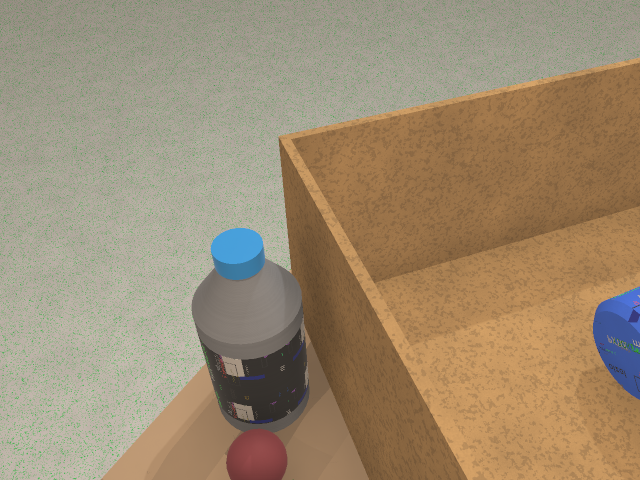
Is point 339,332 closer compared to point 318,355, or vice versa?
point 339,332

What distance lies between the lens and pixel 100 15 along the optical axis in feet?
9.51

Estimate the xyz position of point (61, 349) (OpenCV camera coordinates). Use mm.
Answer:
(-623, 264, 1350)

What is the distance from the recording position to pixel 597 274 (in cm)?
50.0

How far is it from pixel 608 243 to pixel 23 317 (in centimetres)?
137.9

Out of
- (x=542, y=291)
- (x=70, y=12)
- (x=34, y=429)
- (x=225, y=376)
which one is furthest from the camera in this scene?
(x=70, y=12)

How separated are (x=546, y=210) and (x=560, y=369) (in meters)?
0.16

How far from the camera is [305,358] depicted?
1.270ft

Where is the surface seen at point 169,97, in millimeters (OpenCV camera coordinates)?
(-601, -569, 2240)

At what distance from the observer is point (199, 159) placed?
1917mm

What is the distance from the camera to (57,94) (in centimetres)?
228.9

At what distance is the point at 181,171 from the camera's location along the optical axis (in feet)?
6.13

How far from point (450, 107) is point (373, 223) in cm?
10.8

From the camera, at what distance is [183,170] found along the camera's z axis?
6.144 feet

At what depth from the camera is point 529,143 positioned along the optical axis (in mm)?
452

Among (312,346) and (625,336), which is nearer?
(625,336)

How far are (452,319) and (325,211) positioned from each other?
20.3cm

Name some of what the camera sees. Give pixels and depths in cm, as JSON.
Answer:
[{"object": "bottle", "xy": [252, 334], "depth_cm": 32.8}]
